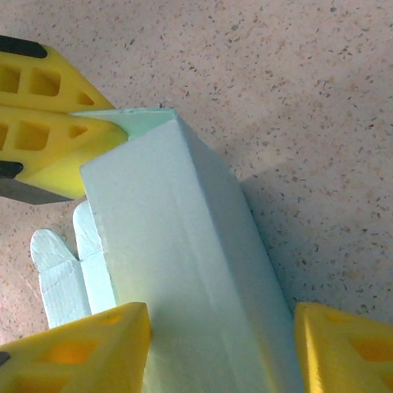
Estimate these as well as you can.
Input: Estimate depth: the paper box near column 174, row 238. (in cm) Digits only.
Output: 10
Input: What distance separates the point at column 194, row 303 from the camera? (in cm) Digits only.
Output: 9
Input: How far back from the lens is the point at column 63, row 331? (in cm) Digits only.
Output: 8
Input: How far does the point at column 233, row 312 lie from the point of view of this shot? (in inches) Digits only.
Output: 3
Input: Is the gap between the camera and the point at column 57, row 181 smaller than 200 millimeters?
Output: Yes
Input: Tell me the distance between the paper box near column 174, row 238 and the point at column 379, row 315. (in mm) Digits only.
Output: 130
